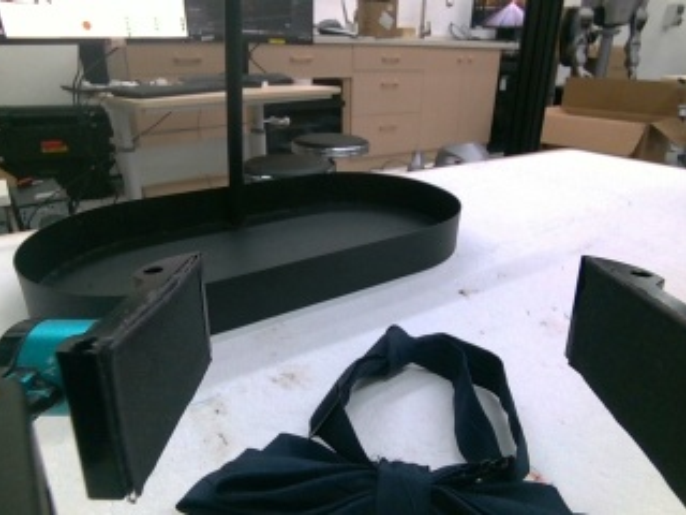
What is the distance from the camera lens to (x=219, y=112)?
2.576 metres

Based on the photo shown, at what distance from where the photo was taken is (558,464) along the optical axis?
6.67 inches

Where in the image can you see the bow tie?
(393, 460)

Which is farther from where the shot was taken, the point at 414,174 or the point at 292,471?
the point at 414,174

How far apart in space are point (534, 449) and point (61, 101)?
10.336 feet

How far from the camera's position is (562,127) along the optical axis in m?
2.036

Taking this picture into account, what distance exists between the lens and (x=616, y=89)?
1.979 m

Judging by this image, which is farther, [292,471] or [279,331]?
[279,331]

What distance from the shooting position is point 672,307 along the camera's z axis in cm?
7.3

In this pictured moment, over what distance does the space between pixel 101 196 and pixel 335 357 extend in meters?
2.777

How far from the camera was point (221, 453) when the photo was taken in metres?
0.173

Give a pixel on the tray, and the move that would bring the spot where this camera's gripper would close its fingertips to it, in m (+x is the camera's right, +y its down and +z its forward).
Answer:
(243, 241), offset (-0.086, -0.020, 0.244)

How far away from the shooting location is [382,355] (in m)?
0.212

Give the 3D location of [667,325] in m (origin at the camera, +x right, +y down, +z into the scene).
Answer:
(0.051, 0.011, 0.072)

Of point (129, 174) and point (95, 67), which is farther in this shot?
point (129, 174)

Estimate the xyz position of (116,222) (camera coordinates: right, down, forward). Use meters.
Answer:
(-0.164, -0.026, 0.336)

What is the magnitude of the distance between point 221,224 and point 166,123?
2.332m

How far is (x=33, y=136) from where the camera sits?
236.3 cm

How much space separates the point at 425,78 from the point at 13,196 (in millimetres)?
2590
